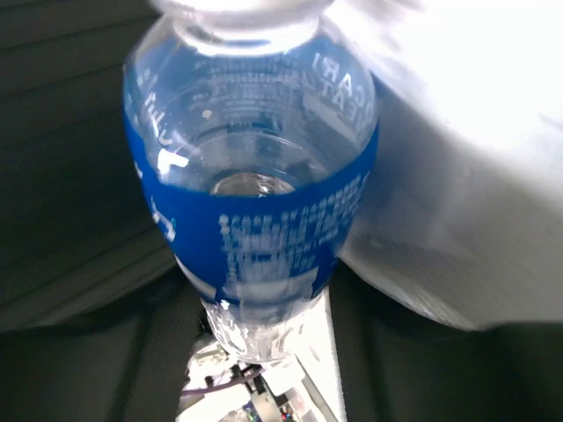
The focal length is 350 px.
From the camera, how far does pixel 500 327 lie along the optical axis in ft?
0.11

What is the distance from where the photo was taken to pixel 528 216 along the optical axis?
0.216 feet

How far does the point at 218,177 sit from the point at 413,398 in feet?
0.15

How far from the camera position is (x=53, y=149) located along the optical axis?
11.7 cm

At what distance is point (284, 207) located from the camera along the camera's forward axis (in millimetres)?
63

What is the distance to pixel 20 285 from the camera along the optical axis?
5.17 inches

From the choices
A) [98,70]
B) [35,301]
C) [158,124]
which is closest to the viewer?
[158,124]

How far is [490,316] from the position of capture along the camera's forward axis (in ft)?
0.28

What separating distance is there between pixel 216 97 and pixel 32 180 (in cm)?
8.8

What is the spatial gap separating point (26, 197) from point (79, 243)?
2.7 centimetres

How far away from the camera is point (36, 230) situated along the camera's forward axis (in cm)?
12.3

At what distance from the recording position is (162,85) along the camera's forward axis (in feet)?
0.22

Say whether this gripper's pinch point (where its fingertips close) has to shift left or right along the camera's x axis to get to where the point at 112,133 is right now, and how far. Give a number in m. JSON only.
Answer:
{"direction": "left", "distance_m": 0.056}

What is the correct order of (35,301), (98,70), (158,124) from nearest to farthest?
1. (158,124)
2. (98,70)
3. (35,301)

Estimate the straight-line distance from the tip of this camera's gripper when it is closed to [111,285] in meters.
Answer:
0.08

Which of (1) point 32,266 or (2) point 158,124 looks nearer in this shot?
(2) point 158,124

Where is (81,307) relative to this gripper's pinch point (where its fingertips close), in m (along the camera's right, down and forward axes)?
(-0.087, 0.026, 0.009)

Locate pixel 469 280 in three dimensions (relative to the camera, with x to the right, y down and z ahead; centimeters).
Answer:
(4.8, 1.6, 8.7)

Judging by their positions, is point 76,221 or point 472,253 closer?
point 472,253

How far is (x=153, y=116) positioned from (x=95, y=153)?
0.241 feet

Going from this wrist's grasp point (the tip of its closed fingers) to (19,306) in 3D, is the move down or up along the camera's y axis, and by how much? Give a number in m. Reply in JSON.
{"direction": "down", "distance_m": 0.020}

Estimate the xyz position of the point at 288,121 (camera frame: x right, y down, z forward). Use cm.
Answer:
(0.1, -1.9, 6.9)

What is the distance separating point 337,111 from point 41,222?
113mm

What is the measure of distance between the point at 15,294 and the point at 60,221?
1.44 inches

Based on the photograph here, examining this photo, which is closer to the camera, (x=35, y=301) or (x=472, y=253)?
(x=472, y=253)

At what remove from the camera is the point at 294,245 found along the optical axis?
0.07 metres

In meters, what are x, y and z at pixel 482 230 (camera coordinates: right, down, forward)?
(0.045, 0.003, 0.076)
